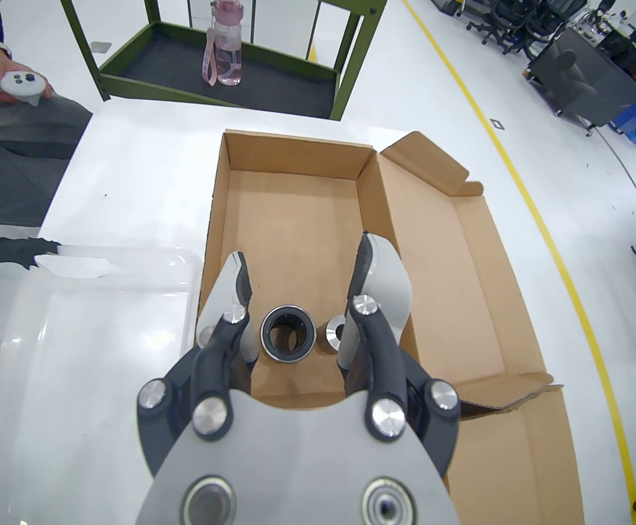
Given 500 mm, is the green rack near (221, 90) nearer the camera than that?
no

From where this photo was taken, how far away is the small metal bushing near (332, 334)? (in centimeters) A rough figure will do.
24 cm

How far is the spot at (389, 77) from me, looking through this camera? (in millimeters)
1702 mm

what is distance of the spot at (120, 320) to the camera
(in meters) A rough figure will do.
0.26 m

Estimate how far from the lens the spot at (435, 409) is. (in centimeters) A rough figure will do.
6 cm

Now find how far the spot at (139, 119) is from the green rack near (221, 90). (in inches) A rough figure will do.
17 in

